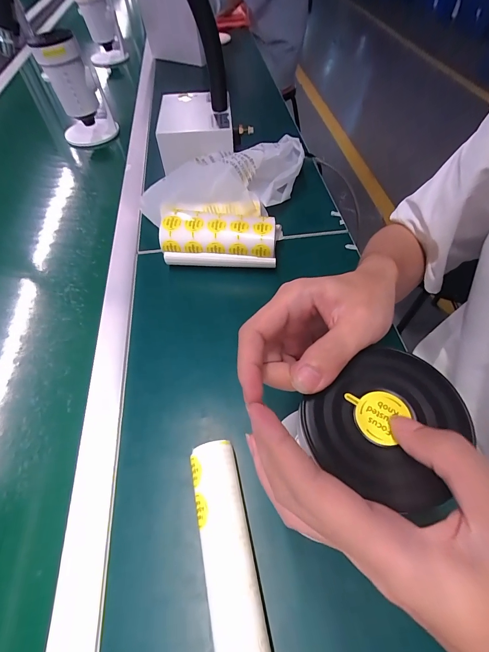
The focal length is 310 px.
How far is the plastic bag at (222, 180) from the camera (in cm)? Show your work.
Opposite edges: (141, 206), (302, 164)
Physical size: about 27.4 cm
Size in pixels = sqrt((302 - 141)^2 + (206 - 164)^2) = 166 px
Depth = focal length * physical size / size in pixels = 310 * 27.4 / 166 = 51.2 cm
